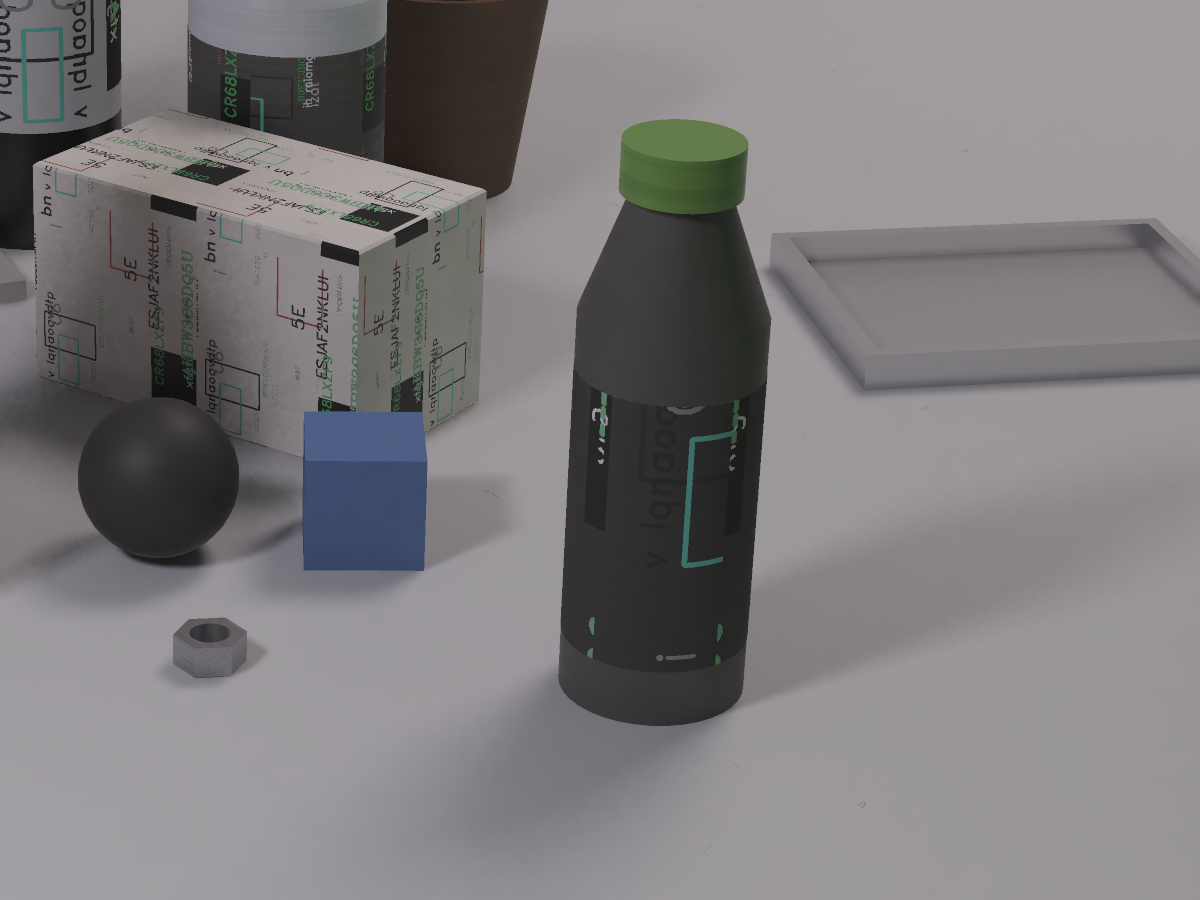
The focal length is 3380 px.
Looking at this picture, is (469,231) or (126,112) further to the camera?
(126,112)

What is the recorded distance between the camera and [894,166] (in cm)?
122.1

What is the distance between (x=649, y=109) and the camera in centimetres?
126.6

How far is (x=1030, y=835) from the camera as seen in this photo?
0.796m

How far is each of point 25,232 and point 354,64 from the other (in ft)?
0.463

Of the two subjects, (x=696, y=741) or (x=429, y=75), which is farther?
(x=429, y=75)

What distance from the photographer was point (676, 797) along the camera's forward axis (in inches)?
31.66

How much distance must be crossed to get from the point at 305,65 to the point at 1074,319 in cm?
26.1

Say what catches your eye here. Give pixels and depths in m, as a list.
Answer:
- ball (158, 477): 0.880 m
- nut (209, 647): 0.843 m

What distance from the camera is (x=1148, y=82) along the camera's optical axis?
1.326 metres

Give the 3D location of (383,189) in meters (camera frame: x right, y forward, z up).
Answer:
(-0.063, 0.977, 0.075)

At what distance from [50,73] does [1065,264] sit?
34.0cm

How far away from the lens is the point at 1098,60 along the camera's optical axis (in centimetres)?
134.8

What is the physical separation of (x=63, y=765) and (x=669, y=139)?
207 mm

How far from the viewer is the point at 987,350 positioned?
1037 mm

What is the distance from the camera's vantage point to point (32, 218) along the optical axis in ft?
3.610

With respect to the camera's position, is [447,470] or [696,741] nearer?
[696,741]

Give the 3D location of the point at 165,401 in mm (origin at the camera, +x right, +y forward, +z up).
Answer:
(-115, 895, 13)
